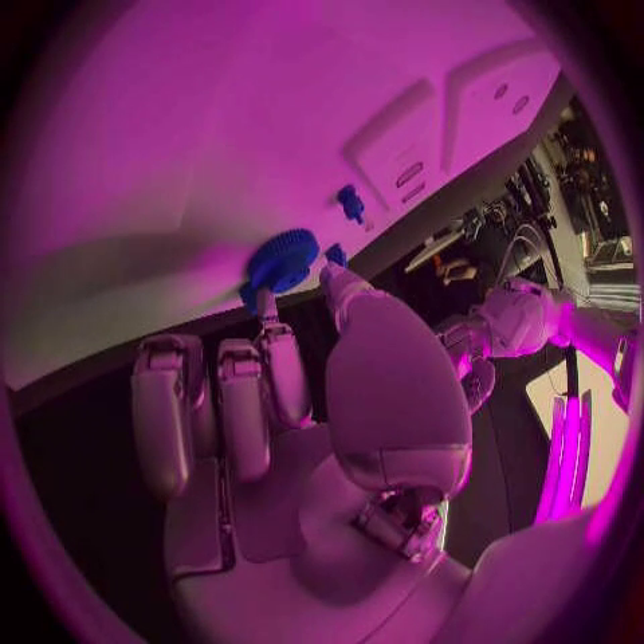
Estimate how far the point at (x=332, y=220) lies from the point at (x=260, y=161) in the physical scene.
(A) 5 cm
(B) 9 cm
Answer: B
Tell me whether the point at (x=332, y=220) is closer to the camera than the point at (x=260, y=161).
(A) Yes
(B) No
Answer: B
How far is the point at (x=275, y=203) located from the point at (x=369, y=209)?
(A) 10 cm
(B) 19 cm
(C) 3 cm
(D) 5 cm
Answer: A
